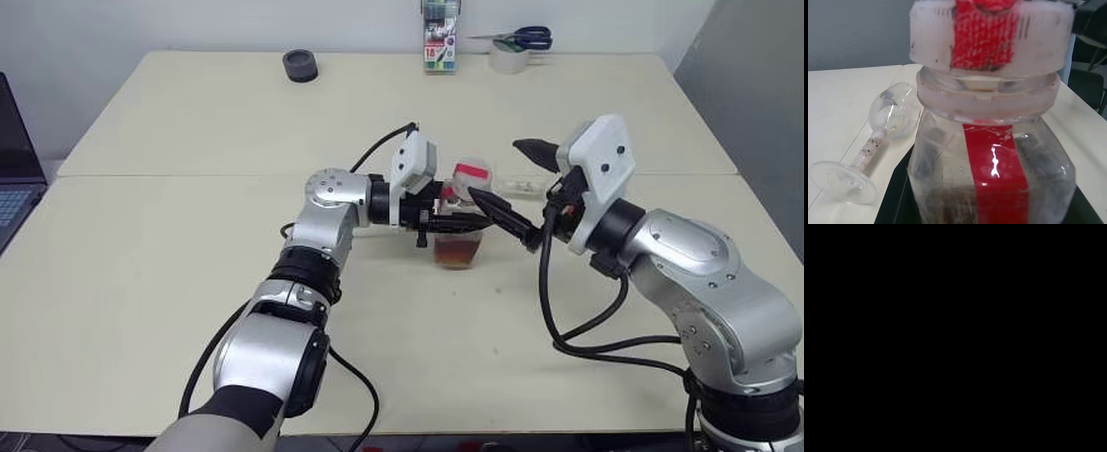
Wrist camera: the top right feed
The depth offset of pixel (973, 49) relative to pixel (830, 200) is -14.1 cm.
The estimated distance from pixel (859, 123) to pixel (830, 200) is 15.0 cm.
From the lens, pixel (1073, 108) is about 32.5 cm away.
